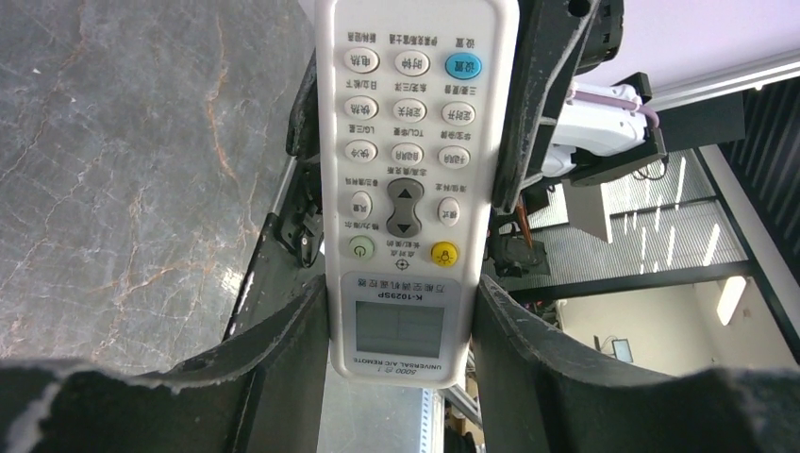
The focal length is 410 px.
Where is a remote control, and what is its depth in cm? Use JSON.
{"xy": [407, 190], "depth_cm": 11.1}
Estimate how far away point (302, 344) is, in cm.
9.5
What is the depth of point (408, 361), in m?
0.133
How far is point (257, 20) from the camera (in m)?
0.494
